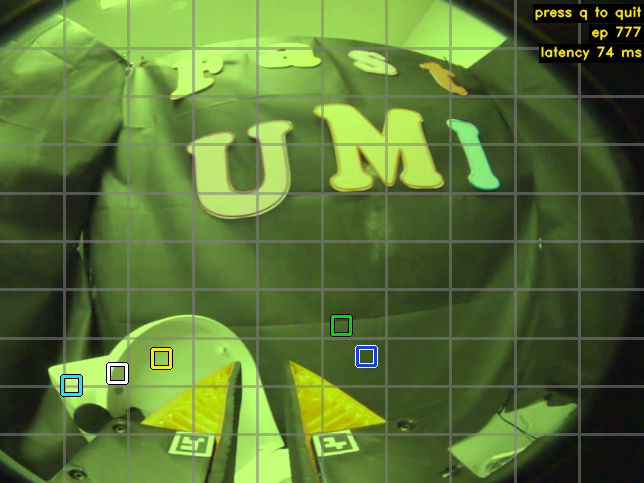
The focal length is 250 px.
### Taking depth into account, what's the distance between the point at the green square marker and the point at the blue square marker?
0.122 m.

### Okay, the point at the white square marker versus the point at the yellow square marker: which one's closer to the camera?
The point at the white square marker.

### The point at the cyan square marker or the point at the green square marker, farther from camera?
The point at the green square marker.

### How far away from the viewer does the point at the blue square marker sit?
0.580 m.

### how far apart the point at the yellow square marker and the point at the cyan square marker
0.134 m.

